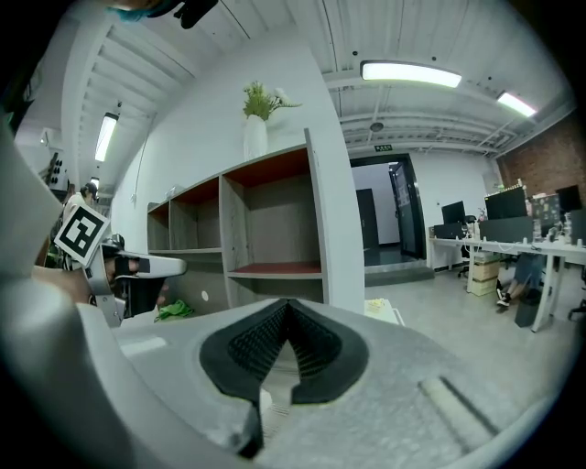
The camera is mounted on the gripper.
**Question:** What's the depth to the point at (x=396, y=202) (centimeters)? Return JSON.
**Answer:** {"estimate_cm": 294}

**Question:** From this vantage point, how far off is the point at (x=401, y=305) (centimeters)? Return JSON.
**Answer:** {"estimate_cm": 144}

**Question:** Need depth of the point at (x=182, y=228) from the camera. (in centimeters) Return JSON.
**Answer:** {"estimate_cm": 49}

